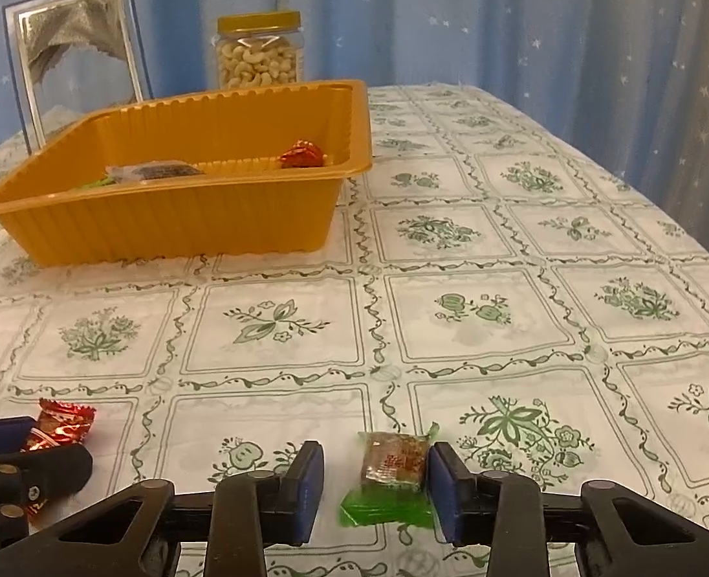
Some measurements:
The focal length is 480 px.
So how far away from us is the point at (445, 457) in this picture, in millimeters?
That's 108 mm.
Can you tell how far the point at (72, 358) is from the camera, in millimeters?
It's about 217 mm away.
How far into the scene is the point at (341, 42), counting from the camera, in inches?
31 in from the camera.
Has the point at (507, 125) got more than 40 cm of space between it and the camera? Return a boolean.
true
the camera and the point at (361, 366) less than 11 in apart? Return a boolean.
true
